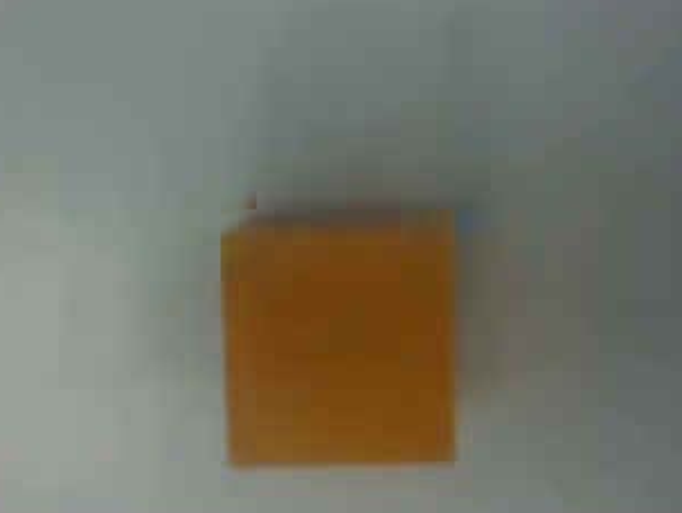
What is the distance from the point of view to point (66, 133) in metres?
0.272

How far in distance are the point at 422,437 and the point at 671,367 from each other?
0.063 m

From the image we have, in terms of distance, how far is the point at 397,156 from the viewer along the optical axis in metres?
0.274

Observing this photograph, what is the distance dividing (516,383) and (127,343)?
0.256ft

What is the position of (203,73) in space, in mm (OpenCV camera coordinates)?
(-27, -37, 272)

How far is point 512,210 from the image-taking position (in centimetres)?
27.5

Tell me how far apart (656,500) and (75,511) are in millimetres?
115

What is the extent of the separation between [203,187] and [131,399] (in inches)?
1.76

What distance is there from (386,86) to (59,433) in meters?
0.095

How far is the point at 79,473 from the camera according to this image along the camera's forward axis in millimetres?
276

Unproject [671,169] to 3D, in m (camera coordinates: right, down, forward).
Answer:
(0.065, -0.017, 0.275)

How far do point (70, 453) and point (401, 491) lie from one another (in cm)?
6.6

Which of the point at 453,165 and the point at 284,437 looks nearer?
the point at 284,437

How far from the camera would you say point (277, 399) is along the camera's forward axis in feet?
0.786

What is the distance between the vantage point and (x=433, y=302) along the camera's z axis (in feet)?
0.780

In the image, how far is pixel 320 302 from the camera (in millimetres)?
238

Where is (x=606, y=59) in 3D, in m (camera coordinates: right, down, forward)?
(0.052, -0.039, 0.273)

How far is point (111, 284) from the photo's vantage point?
0.274 metres

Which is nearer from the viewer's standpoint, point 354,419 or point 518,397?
point 354,419

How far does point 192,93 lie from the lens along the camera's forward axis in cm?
27.2
